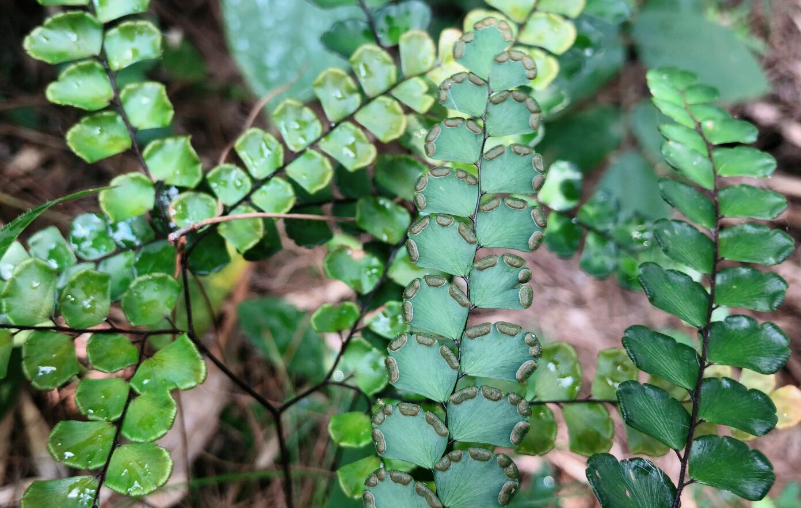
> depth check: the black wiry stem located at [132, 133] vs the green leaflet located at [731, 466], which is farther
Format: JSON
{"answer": "black wiry stem"}
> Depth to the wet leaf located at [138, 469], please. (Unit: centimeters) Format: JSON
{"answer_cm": 11.2}
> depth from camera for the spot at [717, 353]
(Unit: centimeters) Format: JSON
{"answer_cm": 11.8}
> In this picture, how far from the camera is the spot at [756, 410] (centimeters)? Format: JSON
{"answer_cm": 11.4}
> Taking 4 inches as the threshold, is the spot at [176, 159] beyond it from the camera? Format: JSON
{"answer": true}
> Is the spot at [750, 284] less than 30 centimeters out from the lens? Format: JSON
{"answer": true}
